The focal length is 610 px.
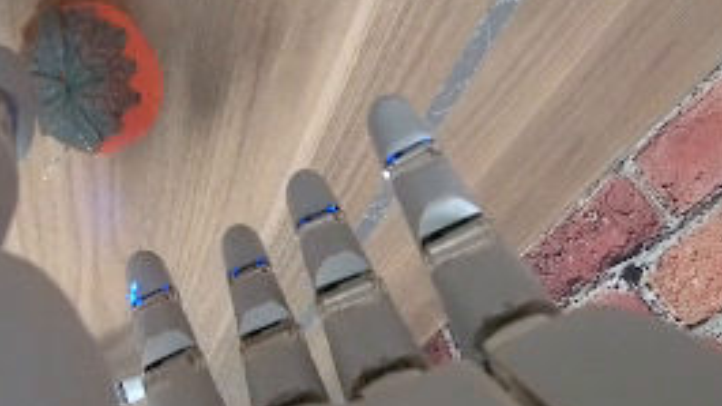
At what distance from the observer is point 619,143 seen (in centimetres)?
53.3

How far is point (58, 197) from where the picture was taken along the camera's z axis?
23.7 cm

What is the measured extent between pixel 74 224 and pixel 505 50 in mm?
227

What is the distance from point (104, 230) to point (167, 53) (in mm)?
99

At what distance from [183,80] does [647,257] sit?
1.507ft

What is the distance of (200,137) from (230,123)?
0.014 meters

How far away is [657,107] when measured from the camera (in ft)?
1.676

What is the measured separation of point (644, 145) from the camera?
0.553 metres

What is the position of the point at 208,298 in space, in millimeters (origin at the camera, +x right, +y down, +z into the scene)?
(-101, 58, 385)

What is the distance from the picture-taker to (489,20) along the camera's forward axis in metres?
0.308

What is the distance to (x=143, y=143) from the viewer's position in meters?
0.242

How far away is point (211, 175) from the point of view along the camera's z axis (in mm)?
284

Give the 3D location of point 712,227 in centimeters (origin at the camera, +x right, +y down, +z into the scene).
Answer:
(25.1, 2.1, 52.5)

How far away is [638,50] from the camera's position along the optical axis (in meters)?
0.417

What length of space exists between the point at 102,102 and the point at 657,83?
405mm

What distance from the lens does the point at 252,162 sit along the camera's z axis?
293 millimetres

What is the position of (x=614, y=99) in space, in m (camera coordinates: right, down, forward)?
(0.159, -0.059, 0.458)
